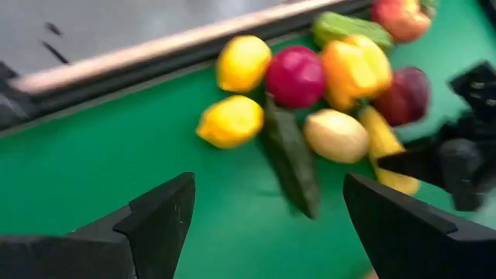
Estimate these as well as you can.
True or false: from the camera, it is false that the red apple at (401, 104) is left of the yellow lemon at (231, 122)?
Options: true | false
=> true
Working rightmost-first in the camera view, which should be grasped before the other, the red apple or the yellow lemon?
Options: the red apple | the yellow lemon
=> the red apple
